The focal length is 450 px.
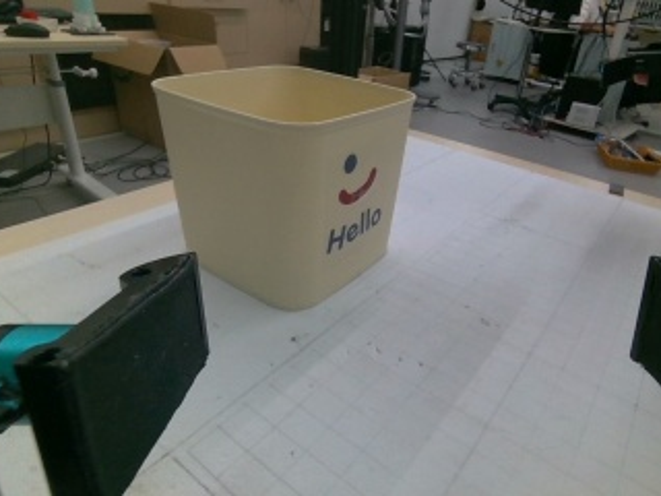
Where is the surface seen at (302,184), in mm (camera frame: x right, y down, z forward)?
(-17, -40, 288)

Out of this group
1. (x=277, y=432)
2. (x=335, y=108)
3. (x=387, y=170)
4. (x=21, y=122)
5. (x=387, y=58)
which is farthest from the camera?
(x=387, y=58)

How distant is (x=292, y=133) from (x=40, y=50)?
1.42m

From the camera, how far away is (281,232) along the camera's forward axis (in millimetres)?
308

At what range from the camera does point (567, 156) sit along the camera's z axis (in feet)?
9.31

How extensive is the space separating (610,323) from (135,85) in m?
2.48

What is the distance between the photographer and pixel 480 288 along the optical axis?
1.256 feet

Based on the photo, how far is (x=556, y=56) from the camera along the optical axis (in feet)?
10.68

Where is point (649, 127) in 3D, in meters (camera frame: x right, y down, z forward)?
(2.456, -0.934, 3.206)

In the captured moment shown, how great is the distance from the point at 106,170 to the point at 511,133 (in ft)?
8.74

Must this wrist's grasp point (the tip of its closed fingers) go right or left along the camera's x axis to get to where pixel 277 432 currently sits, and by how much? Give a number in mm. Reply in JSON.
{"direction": "left", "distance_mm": 49}

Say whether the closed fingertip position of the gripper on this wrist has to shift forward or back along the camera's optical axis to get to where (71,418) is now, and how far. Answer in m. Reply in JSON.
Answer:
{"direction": "back", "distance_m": 0.058}

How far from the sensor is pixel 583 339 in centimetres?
32.8

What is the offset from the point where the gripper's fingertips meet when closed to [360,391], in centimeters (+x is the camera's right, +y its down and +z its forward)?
(-0.2, 8.1, 16.5)

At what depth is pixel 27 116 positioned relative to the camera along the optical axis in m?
1.80

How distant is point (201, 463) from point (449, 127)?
3.34 metres

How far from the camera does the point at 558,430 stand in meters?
0.26

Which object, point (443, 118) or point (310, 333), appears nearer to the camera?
point (310, 333)

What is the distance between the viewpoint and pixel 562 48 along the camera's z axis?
10.530 feet

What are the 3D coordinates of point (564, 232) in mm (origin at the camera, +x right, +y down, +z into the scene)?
(269, -18, 489)

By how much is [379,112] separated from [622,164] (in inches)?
117.22

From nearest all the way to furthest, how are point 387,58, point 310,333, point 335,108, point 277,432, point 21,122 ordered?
point 277,432 < point 310,333 < point 335,108 < point 21,122 < point 387,58

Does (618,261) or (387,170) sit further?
(618,261)

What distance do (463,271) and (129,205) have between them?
361mm

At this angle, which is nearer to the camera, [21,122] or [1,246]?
[1,246]

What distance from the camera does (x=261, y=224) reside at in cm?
31.4

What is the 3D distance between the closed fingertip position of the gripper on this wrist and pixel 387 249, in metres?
0.33
